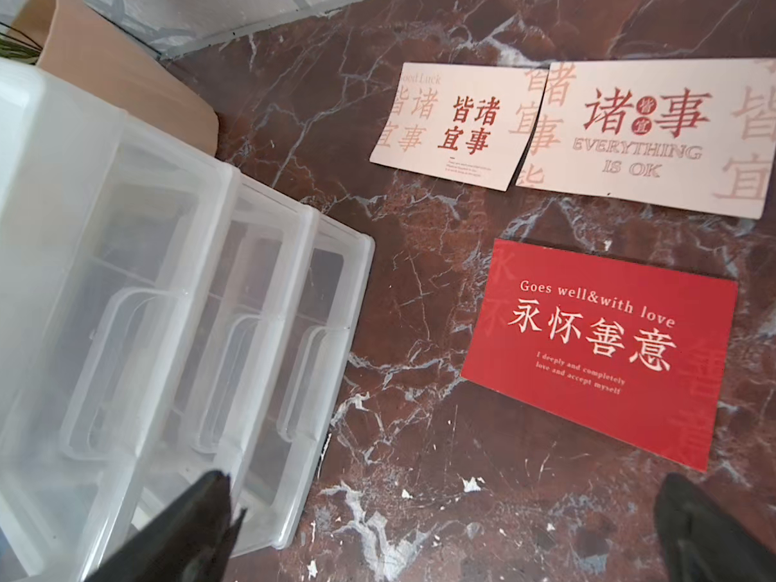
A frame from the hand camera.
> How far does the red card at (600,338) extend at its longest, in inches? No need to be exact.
about 6 inches
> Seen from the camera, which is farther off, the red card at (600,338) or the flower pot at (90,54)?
the flower pot
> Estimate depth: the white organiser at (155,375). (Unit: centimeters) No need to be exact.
about 25 centimeters
